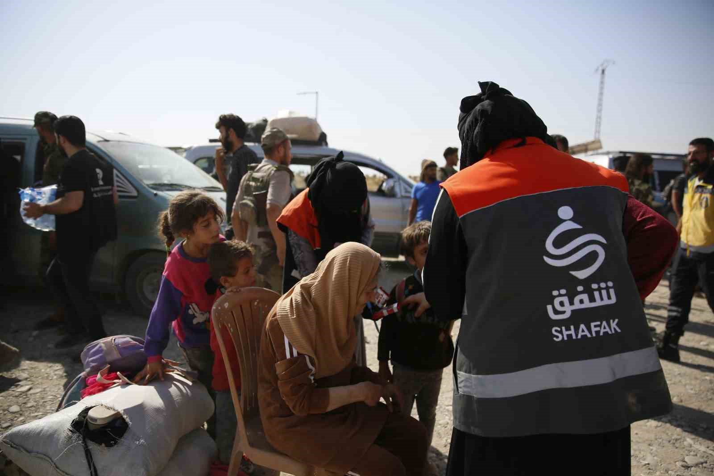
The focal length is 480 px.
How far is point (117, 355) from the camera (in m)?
2.615
